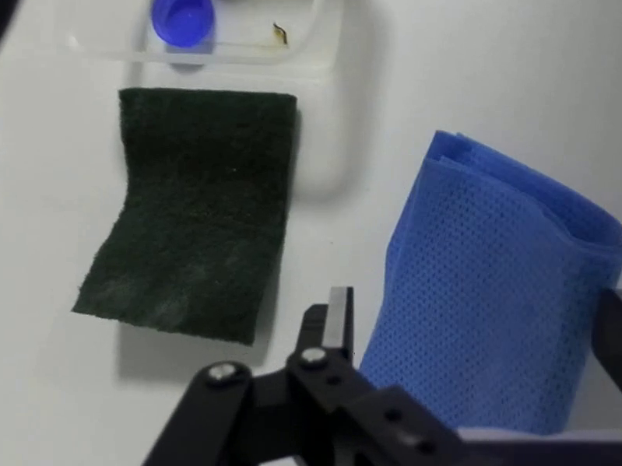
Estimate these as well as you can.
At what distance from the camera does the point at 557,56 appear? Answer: That's 27.2 cm.
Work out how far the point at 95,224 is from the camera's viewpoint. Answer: About 40.2 cm from the camera.
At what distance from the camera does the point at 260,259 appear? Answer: Around 33.0 cm.
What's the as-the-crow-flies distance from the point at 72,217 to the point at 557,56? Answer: About 32.5 cm.
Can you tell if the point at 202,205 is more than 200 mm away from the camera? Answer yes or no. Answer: yes
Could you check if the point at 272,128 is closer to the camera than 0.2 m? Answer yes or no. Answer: no
